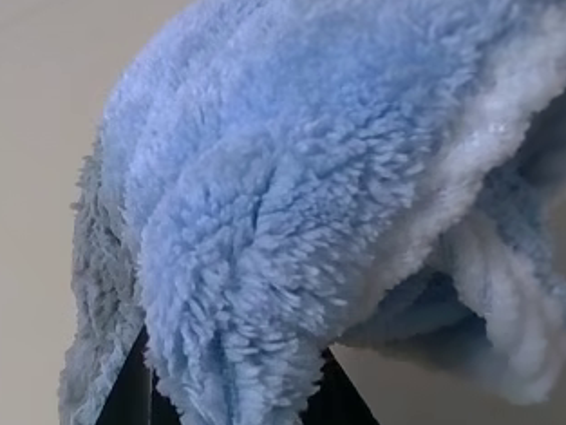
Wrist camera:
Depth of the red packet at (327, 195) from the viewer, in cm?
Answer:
There isn't a red packet in this view.
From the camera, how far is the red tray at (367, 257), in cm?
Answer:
I don't see the red tray anywhere in the frame.
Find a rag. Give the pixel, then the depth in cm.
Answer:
(320, 203), 7.7 cm
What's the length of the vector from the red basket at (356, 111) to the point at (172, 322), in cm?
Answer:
I can't find the red basket in this picture.
